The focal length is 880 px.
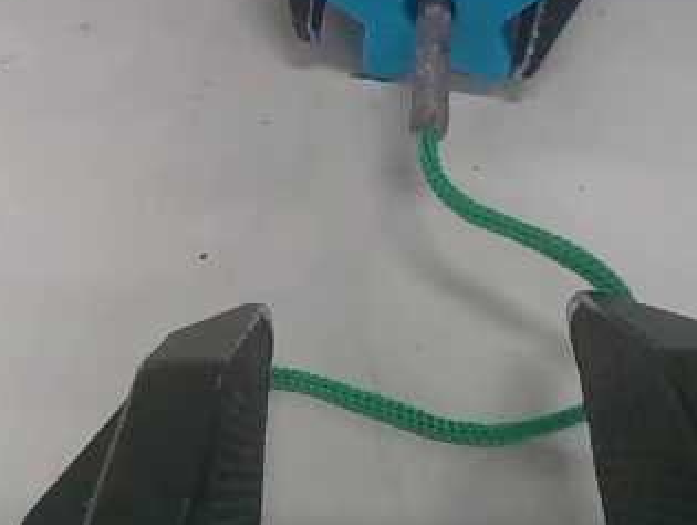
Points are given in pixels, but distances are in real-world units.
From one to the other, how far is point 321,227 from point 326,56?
0.100 feet

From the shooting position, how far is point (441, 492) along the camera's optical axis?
103 millimetres

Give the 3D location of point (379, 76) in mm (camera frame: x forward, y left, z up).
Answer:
(131, -5, 28)

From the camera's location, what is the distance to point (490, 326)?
113 millimetres

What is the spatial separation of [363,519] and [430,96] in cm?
5.5

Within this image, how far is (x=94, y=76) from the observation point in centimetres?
13.2

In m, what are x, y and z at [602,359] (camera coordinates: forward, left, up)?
(0.085, -0.025, -0.009)

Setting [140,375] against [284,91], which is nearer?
[140,375]

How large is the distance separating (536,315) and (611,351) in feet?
0.098

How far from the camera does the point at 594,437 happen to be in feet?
0.282

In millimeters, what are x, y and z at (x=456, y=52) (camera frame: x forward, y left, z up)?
(122, -15, 30)

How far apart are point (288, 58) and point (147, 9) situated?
0.025 m

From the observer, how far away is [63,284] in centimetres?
11.6

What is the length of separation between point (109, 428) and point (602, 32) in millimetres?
101

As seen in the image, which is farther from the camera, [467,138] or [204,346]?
[467,138]

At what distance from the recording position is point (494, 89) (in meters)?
0.133

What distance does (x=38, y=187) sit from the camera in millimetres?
123

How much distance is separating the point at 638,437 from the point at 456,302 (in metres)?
0.041

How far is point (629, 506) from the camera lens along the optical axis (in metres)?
0.079

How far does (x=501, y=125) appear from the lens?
0.130 metres

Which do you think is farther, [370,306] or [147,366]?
[370,306]
